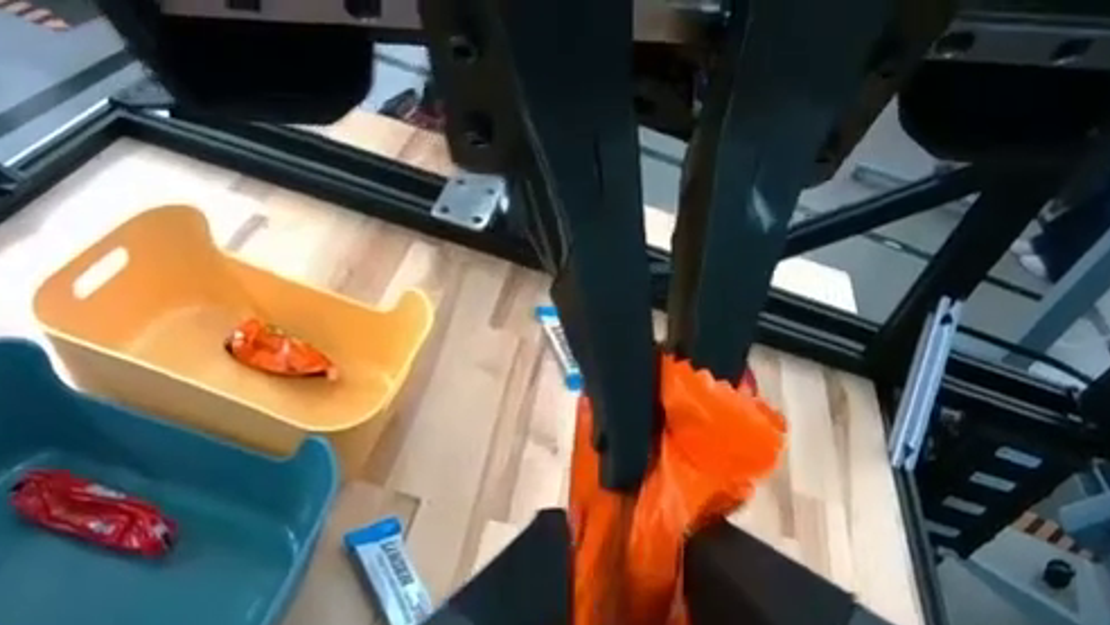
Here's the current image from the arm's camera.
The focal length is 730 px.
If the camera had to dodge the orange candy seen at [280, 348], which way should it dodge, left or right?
right
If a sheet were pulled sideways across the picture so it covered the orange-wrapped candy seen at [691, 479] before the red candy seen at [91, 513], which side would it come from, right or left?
right
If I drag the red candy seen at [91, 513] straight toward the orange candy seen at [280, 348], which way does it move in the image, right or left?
right
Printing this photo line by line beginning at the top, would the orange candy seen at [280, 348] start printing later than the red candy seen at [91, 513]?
no
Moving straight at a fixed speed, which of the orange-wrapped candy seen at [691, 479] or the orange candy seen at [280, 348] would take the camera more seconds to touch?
the orange candy
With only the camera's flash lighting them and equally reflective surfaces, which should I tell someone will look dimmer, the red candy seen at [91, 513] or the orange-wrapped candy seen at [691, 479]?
the red candy
